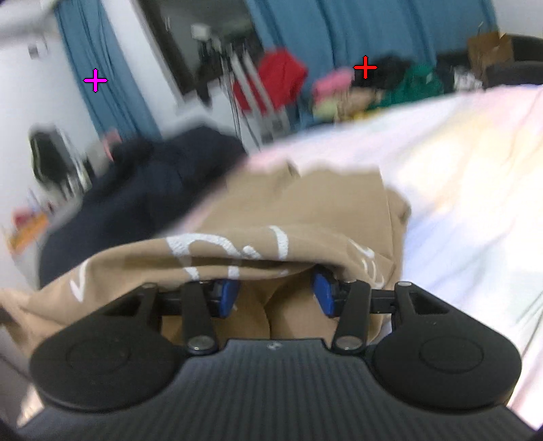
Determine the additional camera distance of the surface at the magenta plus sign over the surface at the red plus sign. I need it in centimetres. 26.6 cm
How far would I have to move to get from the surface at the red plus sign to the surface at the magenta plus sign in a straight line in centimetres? 190.7 cm
